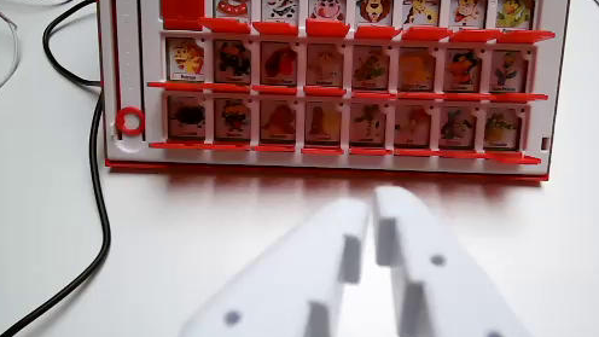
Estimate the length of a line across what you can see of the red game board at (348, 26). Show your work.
Physical span ≈ 30.2 cm
Edge pixels: (100, 24), (563, 29)
Span in pixels = √((563 − 100)² + (29 − 24)²) = 463 px
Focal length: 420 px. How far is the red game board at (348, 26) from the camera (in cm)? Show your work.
Depth = focal length × physical span ÷ span in pixels = 420 × 30.2 ÷ 463 = 27.4 cm
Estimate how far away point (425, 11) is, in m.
0.28
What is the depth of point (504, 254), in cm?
26.5
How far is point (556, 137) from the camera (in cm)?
32.6
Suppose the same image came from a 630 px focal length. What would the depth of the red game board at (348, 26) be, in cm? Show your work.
Depth = focal length × physical span ÷ span in pixels = 630 × 30.2 ÷ 463 = 41.1 cm
